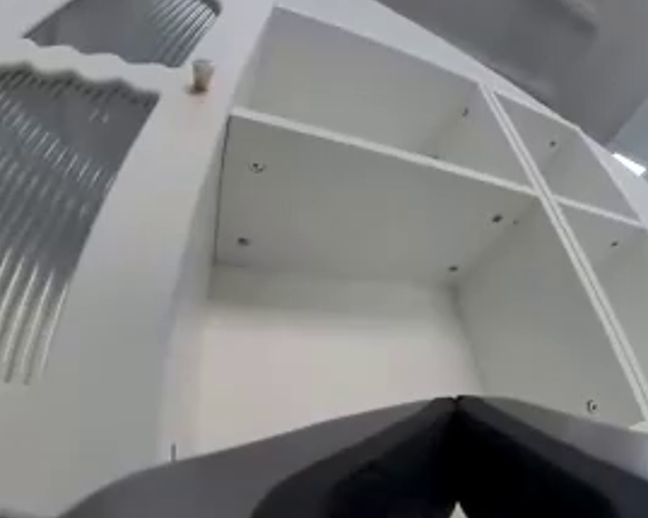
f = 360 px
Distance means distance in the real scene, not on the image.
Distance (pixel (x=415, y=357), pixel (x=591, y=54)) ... 488.2 centimeters
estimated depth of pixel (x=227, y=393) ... 43.6 centimeters
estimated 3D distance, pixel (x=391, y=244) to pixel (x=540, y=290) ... 21.1 centimeters
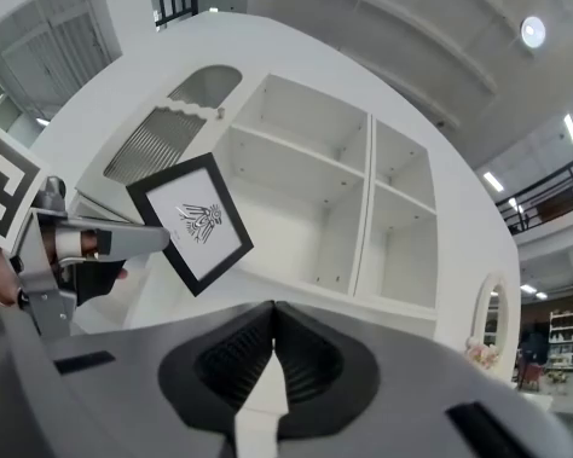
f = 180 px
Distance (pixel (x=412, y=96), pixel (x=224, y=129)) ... 439.4 centimeters
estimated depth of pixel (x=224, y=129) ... 39.3 centimeters
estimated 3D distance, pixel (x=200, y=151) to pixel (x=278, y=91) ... 43.2 centimeters
